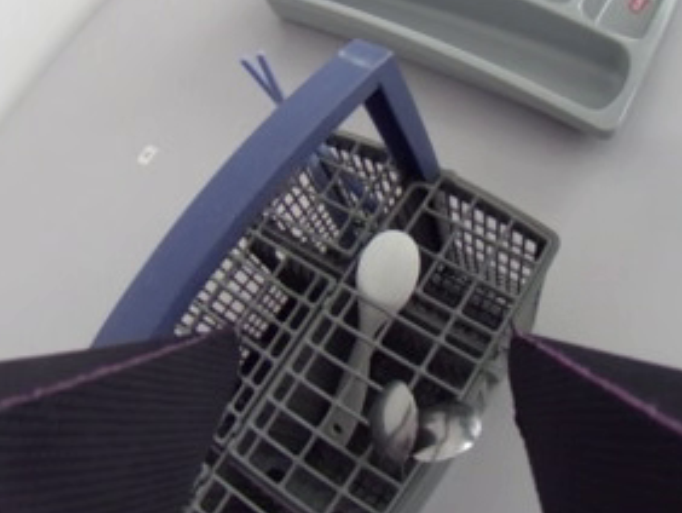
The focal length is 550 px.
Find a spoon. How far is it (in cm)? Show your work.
Pixel: (390, 255)
Opposite edges: (344, 444), (397, 230)
Size in the image = sqrt((397 - 344)**2 + (444 - 230)**2) = 220 px
True size ~ 9.0 cm
Depth = focal length * true size / size in the image = 550 * 9.0 / 220 = 22.5 cm
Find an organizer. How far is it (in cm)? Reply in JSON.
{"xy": [547, 22], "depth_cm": 41.0}
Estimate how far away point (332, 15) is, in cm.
42.5
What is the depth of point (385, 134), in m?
0.22
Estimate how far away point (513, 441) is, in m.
0.30
